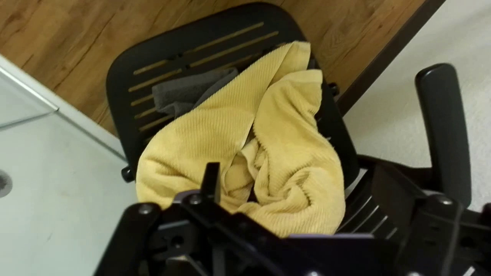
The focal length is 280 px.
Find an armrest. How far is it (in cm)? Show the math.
Position in the image: (443, 127)
Edges: (427, 139), (467, 134)
Apparent size = √((467 - 427)² + (139 - 134)²) = 40 px
Physical size ≈ 5.5 cm
Depth = focal length · physical size / apparent size = 280 · 5.5 / 40 = 38.5 cm
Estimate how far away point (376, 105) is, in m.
1.006
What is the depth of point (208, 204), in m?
0.113
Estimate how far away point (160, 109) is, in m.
0.542
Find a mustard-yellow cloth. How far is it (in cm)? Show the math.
Position in the image: (291, 127)
Edges: (136, 174), (322, 135)
Apparent size = √((322 - 136)² + (174 - 135)²) = 190 px
Physical size ≈ 37.5 cm
Depth = focal length · physical size / apparent size = 280 · 37.5 / 190 = 55.3 cm
